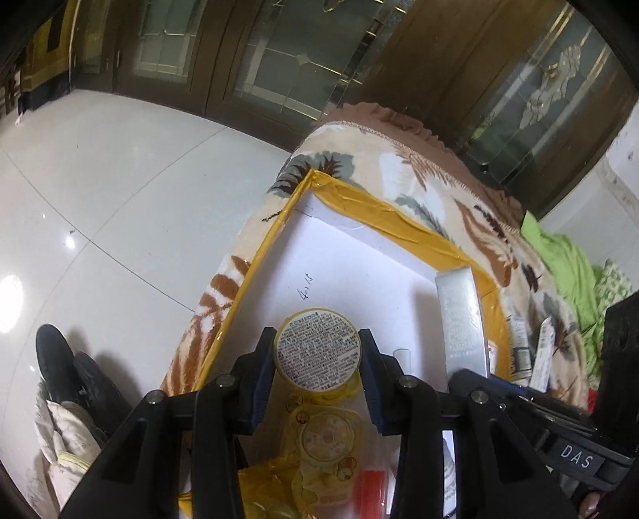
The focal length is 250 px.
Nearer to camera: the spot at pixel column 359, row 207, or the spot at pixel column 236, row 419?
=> The spot at pixel column 236, row 419 is nearer the lens.
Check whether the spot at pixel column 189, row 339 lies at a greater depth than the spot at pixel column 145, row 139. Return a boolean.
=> False
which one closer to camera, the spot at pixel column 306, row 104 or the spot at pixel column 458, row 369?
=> The spot at pixel column 458, row 369 is closer to the camera.
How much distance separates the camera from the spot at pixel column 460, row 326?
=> About 13.0 centimetres.
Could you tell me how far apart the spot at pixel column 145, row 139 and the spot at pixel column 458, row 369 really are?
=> Roughly 118.3 centimetres.
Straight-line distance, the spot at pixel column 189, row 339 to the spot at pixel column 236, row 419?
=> Just about 10.0 centimetres.
